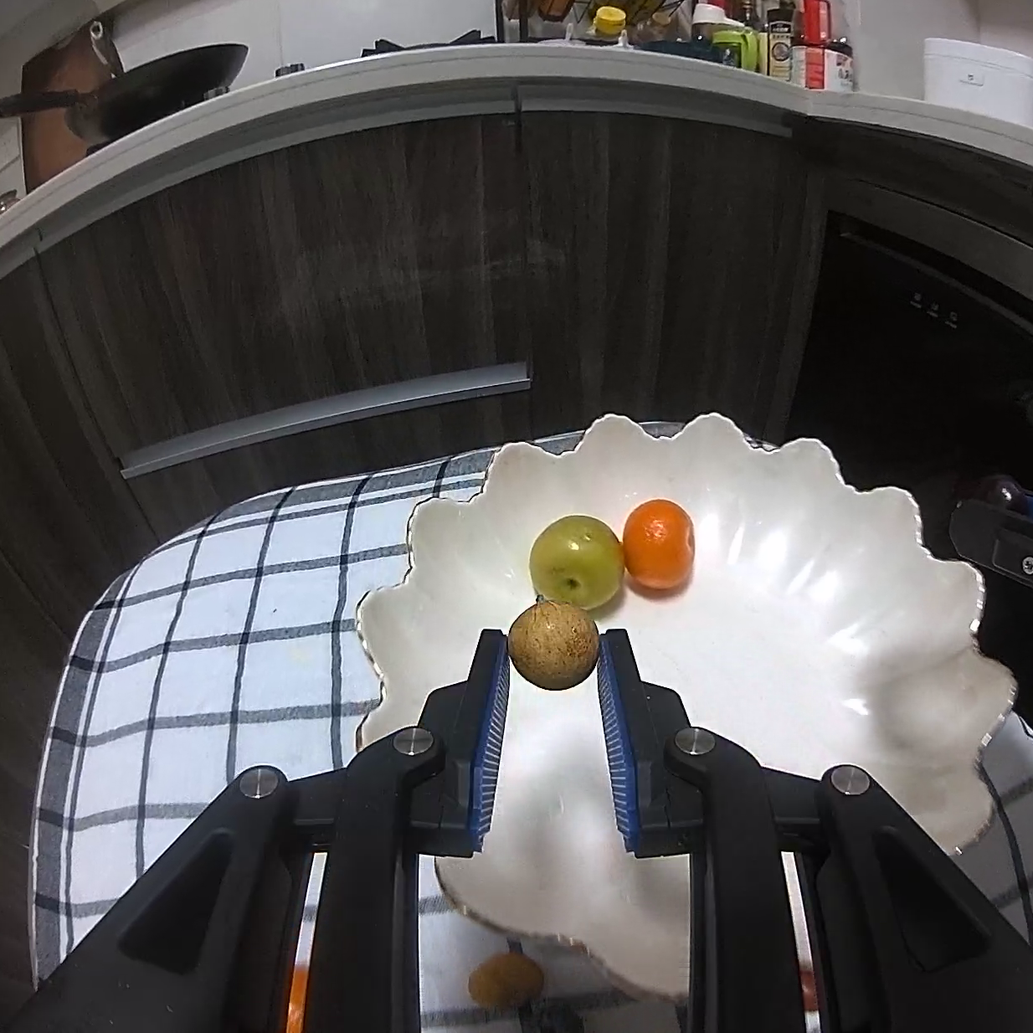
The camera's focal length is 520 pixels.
[request] Check whether the width of the small orange @ x=658, y=528 is under 59 mm. True or false?
[reply] True.
[request] Work out how far the white scalloped bowl is from the camera's viewpoint. No need to be exact.
[reply] 242 mm.
[request] Distance, the green fruit @ x=574, y=554 to the small orange @ x=658, y=528? No need to be exact.
[reply] 46 mm.
